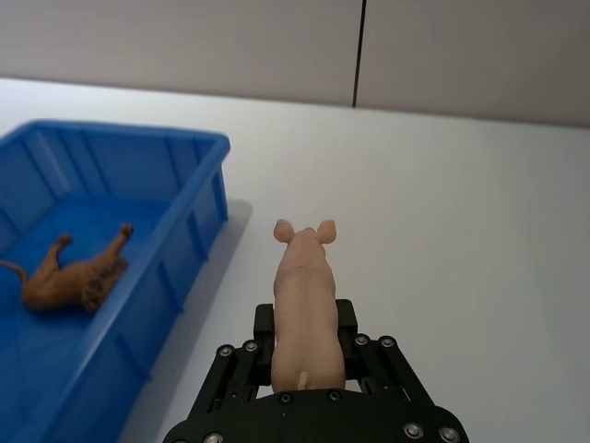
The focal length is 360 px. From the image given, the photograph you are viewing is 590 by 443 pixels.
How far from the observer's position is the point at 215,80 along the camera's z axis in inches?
20.08

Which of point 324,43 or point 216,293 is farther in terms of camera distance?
point 324,43

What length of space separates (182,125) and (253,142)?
0.103 meters

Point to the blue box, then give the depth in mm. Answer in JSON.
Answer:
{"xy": [197, 222], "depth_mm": 251}

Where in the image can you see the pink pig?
[304,277]

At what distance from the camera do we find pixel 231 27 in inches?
17.97

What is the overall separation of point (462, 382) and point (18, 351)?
26.9 centimetres

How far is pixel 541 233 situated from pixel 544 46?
23.6cm

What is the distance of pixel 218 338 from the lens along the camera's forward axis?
0.233 metres

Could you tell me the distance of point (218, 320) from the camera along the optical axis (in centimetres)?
24.2

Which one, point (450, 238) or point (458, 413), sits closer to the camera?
point (458, 413)

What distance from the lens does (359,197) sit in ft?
1.100

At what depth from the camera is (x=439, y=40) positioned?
41.2 cm

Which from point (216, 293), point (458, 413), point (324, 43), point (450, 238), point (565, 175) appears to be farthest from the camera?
point (324, 43)

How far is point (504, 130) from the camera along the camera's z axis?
1.331ft

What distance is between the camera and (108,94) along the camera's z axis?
520 mm

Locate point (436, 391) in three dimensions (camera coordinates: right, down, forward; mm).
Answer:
(82, 97, 205)

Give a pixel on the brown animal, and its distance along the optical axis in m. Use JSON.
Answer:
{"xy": [74, 277], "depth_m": 0.230}

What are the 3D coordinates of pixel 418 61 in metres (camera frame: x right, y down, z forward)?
(0.151, -0.193, 0.433)

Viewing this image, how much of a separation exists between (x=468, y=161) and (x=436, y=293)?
0.578 feet
